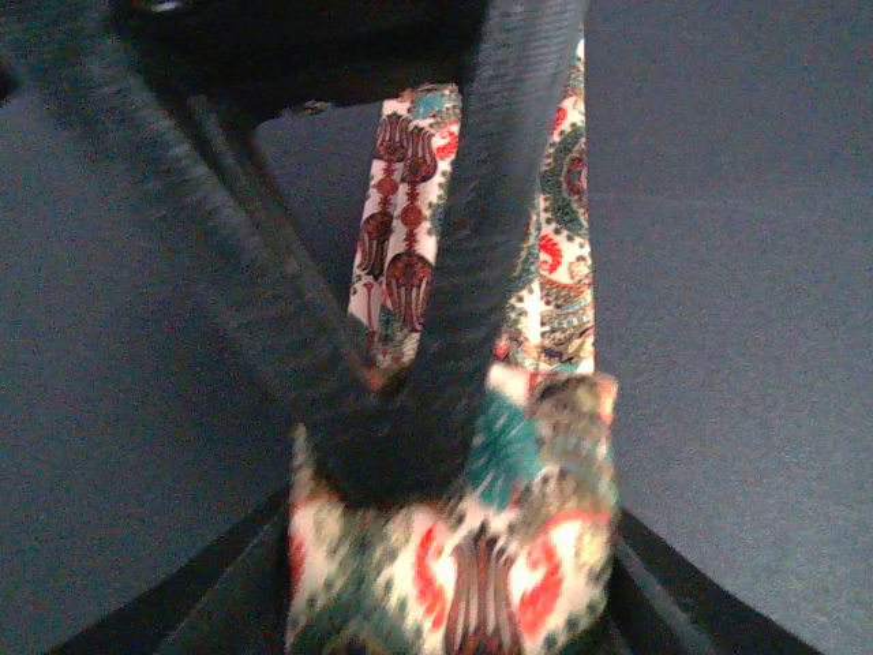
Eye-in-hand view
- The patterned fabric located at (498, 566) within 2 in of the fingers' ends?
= yes
